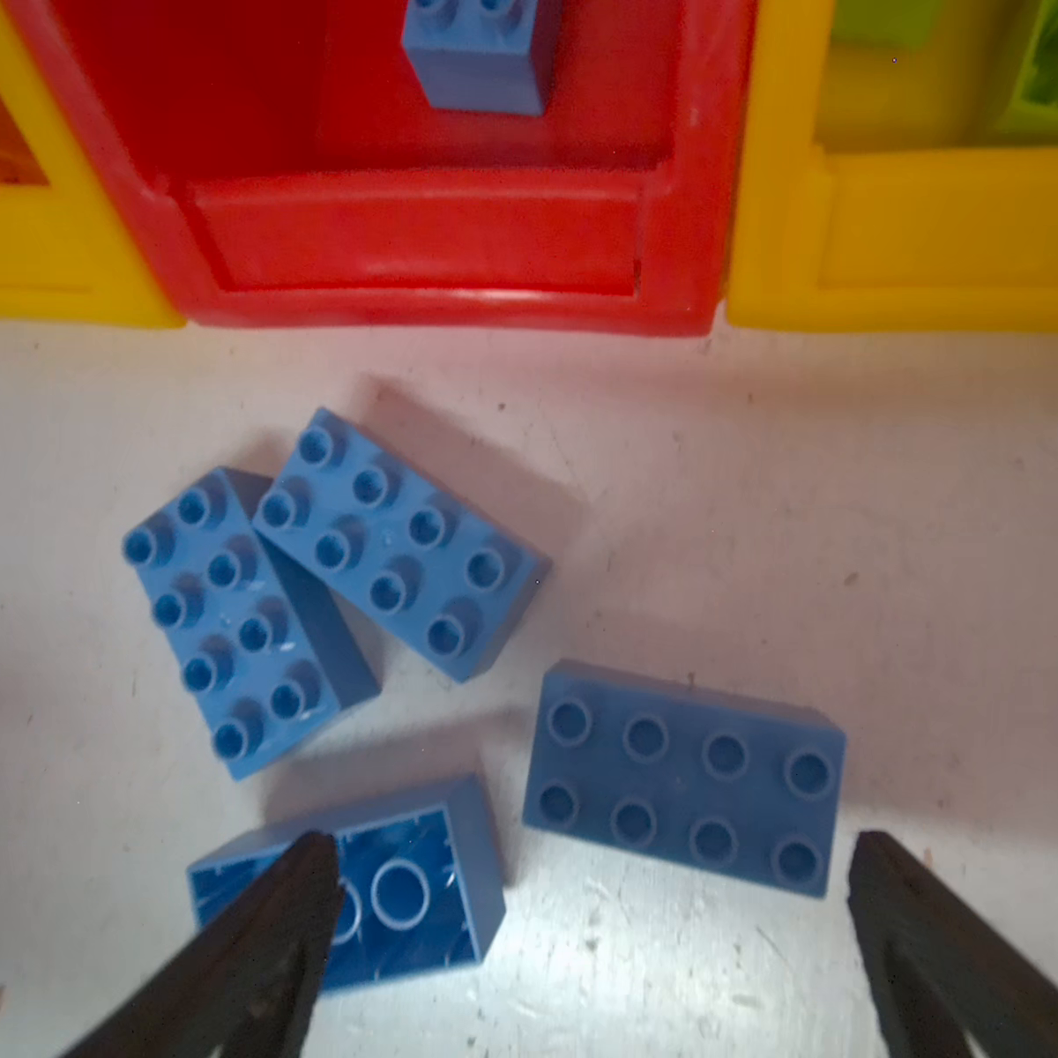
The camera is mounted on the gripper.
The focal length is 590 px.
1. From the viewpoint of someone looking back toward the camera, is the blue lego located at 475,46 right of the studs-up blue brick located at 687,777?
yes
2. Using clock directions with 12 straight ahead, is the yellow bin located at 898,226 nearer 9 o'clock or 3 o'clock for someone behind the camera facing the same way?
3 o'clock
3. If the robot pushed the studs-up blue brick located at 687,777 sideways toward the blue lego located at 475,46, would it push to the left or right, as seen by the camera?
left
